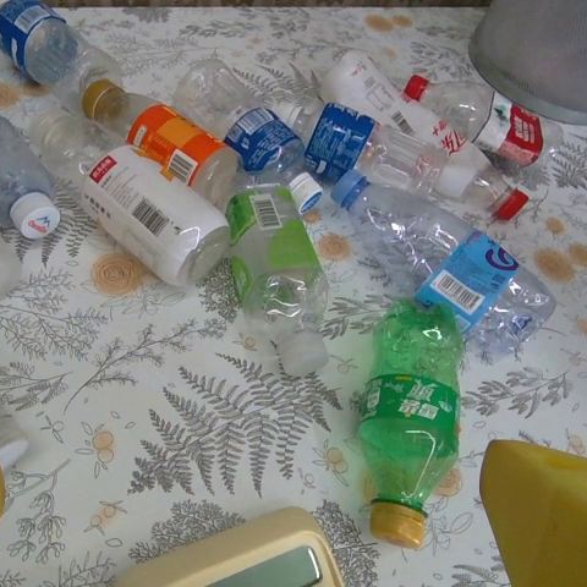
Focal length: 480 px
> On the image's horizontal axis, does the green bottle located at (409,433) fall left or right of the white cap located at (36,217)?
right
> Which horizontal direction does the orange-and-white label located at (180,146) take toward the white cap located at (36,217) in this image, right or left?
left
> quick one: in the image, would the green bottle located at (409,433) go down or up to get to the orange-and-white label located at (180,146)?
up
> To get the green bottle located at (409,433) to the white cap located at (36,217), which way does it have to go in the frame: down or up?
up
